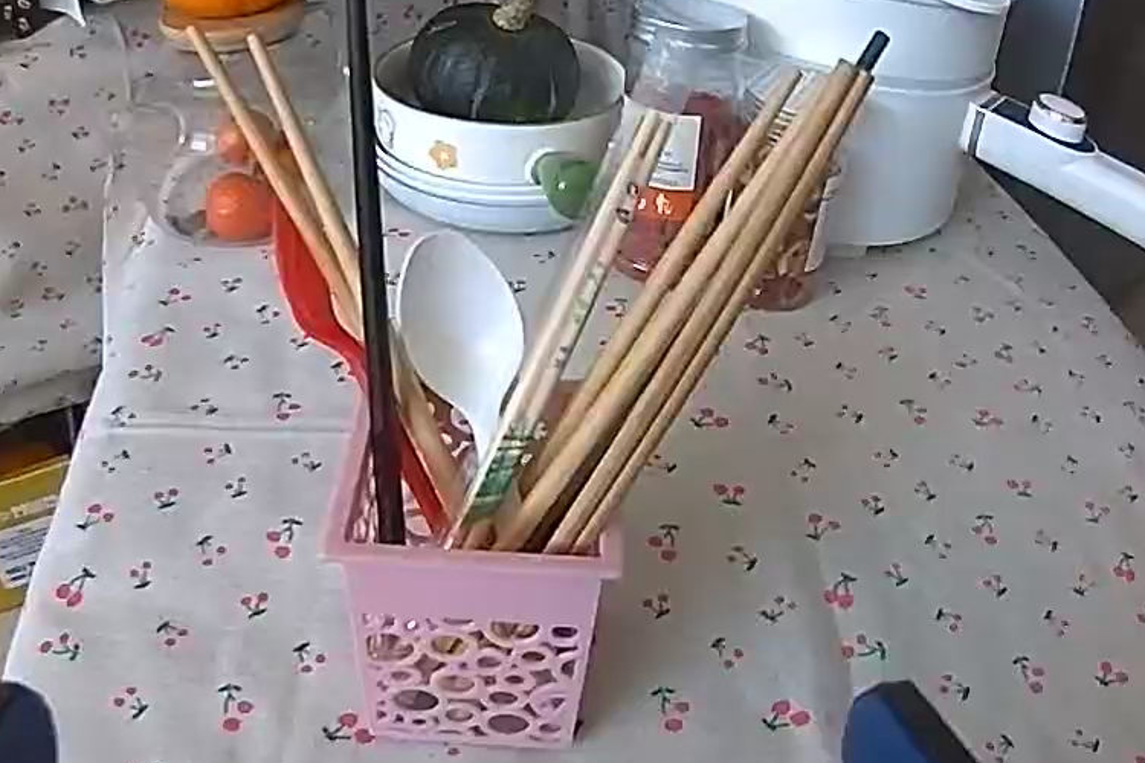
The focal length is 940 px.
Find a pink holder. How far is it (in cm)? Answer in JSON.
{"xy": [466, 635], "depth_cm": 25.9}
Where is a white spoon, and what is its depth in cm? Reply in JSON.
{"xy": [466, 345], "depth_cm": 27.4}
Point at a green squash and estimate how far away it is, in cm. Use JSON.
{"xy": [499, 101], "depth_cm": 49.0}
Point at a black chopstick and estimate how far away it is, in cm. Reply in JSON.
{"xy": [370, 231], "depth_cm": 23.7}
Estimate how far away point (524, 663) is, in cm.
26.5
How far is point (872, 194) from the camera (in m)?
0.474
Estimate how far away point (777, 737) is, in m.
0.296
